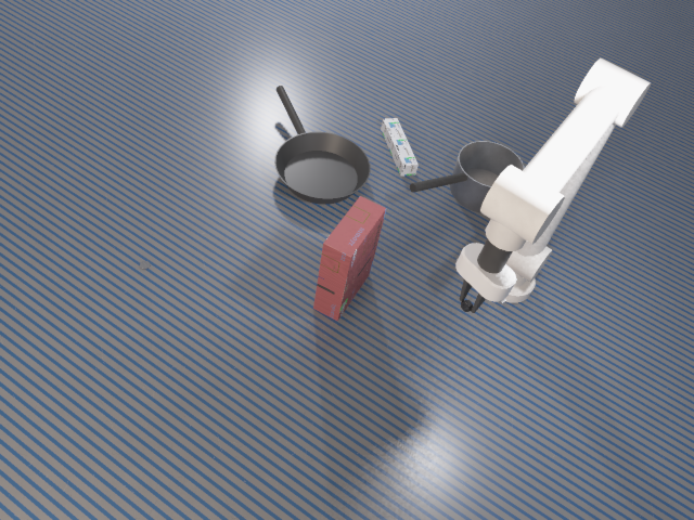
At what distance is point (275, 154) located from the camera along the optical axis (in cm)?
164.4

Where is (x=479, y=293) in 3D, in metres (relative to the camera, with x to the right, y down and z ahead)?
(0.221, 0.055, 1.099)

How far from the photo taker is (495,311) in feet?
4.865

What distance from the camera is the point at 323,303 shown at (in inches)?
54.85

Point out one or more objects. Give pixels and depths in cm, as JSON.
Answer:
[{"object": "pot", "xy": [479, 168], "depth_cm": 177.0}, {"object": "box", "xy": [399, 146], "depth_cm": 173.3}, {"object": "pan", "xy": [319, 163], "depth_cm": 170.4}]

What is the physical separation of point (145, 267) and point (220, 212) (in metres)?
0.226

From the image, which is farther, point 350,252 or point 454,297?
point 454,297

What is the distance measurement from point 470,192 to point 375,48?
0.691 m

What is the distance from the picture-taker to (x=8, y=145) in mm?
1609

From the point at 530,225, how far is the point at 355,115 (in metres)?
0.992

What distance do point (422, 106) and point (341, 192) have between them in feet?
1.464

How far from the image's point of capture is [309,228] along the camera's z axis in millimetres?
1567

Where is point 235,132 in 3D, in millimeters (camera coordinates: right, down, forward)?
(-293, -336, 1742)

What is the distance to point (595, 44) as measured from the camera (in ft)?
7.363

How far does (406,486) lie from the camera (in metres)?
1.207

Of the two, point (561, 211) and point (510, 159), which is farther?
point (510, 159)

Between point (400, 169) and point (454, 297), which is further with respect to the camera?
point (400, 169)

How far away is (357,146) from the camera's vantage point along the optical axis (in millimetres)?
1702
